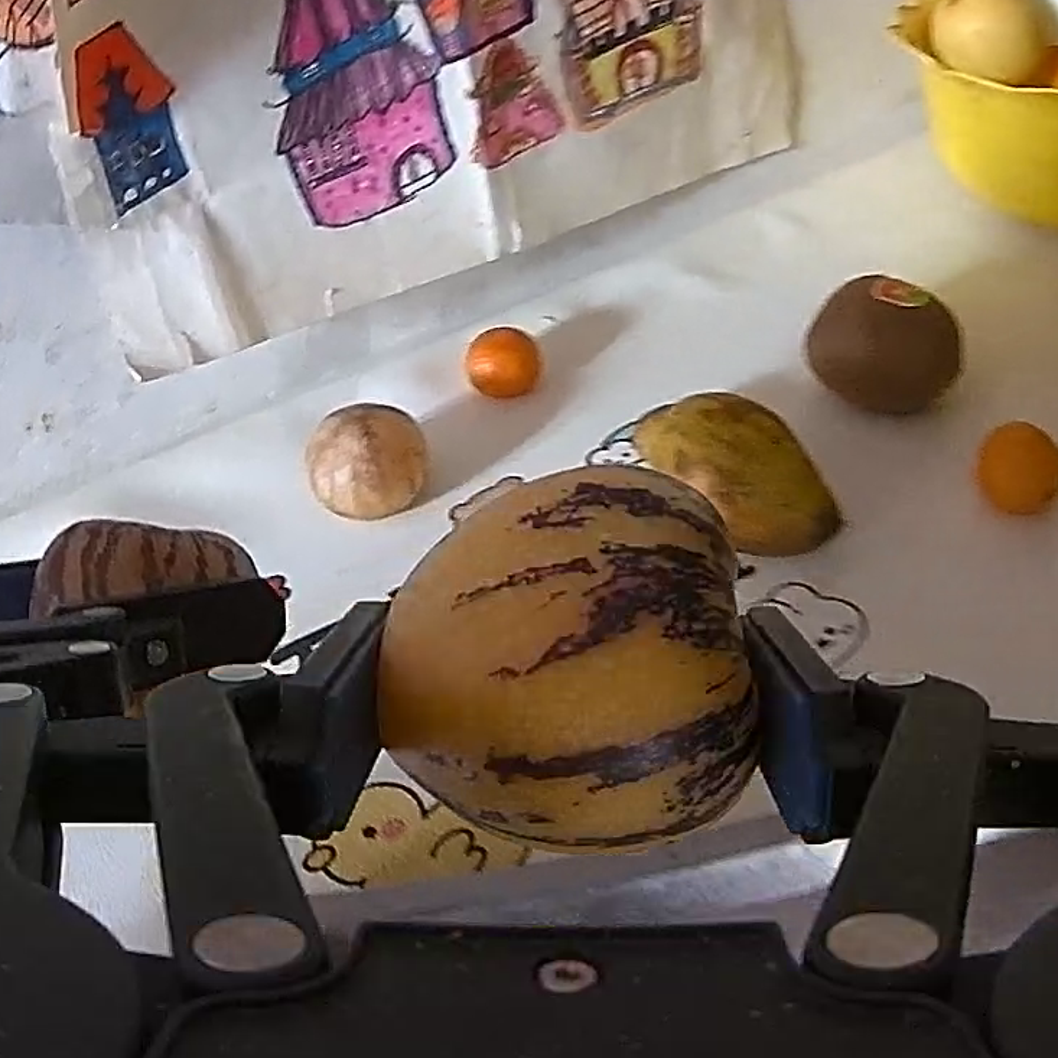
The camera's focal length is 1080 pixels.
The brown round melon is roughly 4.1 centimetres across.
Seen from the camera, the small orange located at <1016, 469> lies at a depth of 36.7 centimetres.
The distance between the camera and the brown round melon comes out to 10.8 centimetres.
